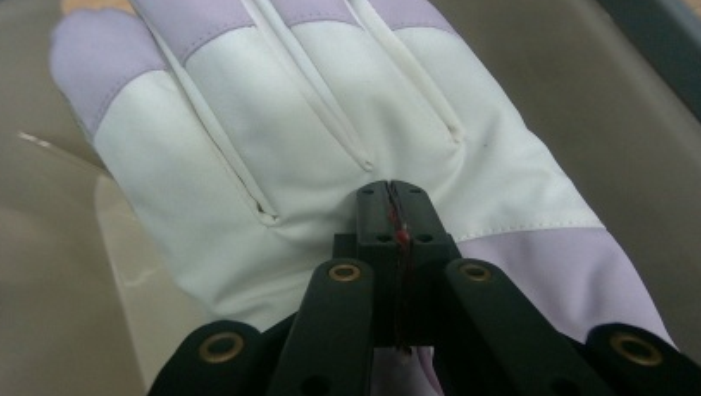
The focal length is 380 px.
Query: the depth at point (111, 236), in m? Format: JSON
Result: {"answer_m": 0.162}
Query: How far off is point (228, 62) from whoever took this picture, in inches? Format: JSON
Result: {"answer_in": 3.7}
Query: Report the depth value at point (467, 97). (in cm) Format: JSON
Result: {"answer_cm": 10.0}
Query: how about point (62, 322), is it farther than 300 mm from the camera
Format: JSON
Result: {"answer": false}
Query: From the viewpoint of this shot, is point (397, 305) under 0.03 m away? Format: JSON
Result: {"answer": false}
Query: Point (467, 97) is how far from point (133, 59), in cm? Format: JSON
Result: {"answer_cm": 8.9}
